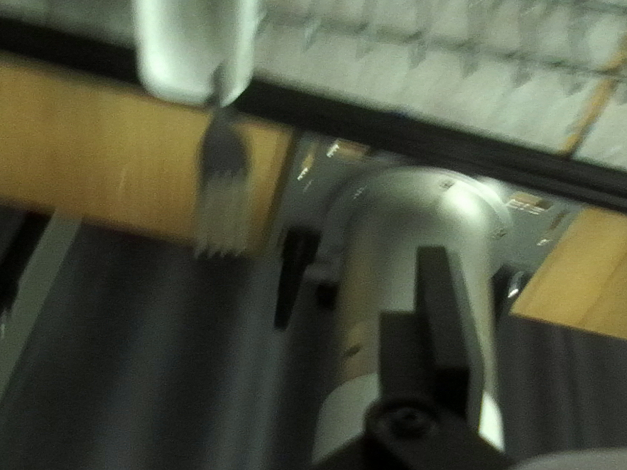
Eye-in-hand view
(1) How far away from the viewer does the white holder @ (194,0) sit?
1) 13.2 in
2) 7.0 in
3) 46.8 in
4) 24.9 in
Solution: 1) 13.2 in
(2) How far are the fork @ (222,181) and the white holder @ (194,0) from each other?
1) 5.1 in
2) 7.6 in
3) 16.6 in
4) 11.2 in
Solution: 2) 7.6 in
(3) As seen in the photo, which lies farther from the camera: the spot at (305,41) or the fork @ (222,181)?
1) the spot at (305,41)
2) the fork @ (222,181)
Solution: 2) the fork @ (222,181)
(4) For this image, determine the depth of the spot at (186,221).
1) 33.6 in
2) 21.8 in
Solution: 2) 21.8 in
(5) What depth does the camera see the spot at (475,456) at?
1) 3.8 in
2) 6.9 in
Solution: 1) 3.8 in
(6) How far is the spot at (198,382) from where the picture was taken?
1) 14.6 in
2) 3.7 in
3) 28.9 in
4) 7.4 in
Solution: 3) 28.9 in
